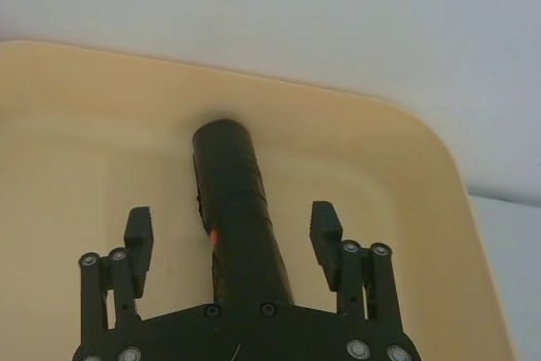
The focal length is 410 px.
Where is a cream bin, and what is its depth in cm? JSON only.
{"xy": [18, 151], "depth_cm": 32.5}
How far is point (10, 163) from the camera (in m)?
0.32
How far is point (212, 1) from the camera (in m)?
0.27
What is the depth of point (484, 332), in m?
0.22
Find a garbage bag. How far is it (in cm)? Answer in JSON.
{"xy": [237, 204], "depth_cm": 25.2}
